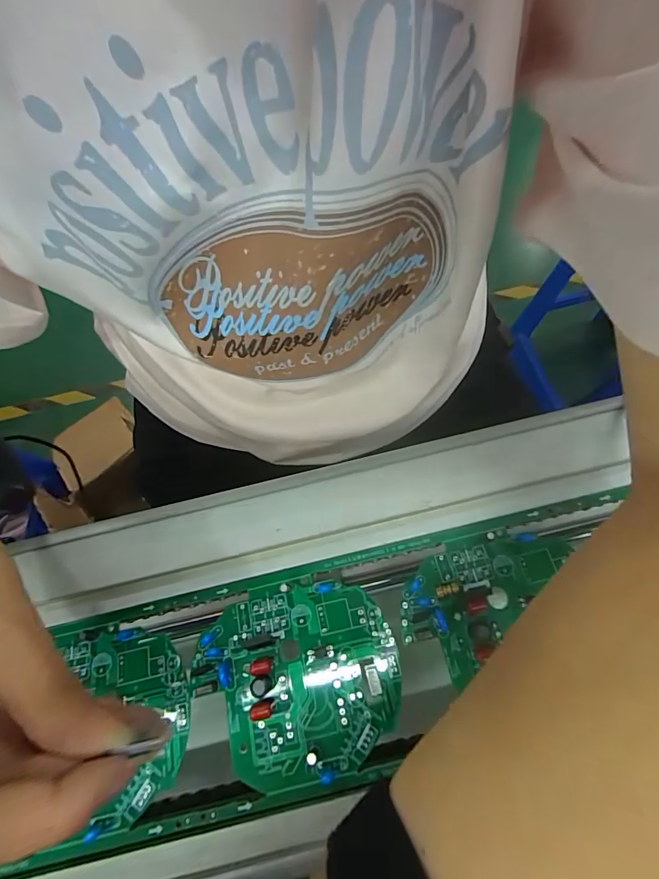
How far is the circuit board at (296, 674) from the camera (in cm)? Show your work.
Opposite edges: (284, 583), (284, 792)
Real span ≈ 10.0 cm
Apparent span = 792 − 583 = 209 px
Focal length ≈ 410 px
Depth = focal length × real span ÷ apparent span = 410 × 10.0 ÷ 209 = 19.6 cm
